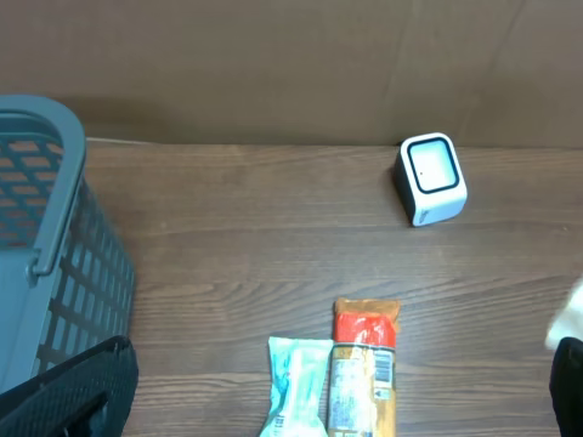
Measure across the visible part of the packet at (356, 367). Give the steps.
Actual span ≈ 8.1 cm
Edge pixels: (331, 367), (393, 369)
Span in the image = √((393 − 331)² + (369 − 367)²) = 62 px
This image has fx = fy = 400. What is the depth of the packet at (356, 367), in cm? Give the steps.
Distance from the camera = focal length × actual span / span in the image = 400 × 8.1 / 62 = 52.3 cm
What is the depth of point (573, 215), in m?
0.69
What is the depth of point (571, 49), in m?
0.56
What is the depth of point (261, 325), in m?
0.55
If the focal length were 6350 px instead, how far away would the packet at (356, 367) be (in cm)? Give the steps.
Distance from the camera = focal length × actual span / span in the image = 6350 × 8.1 / 62 = 829.6 cm
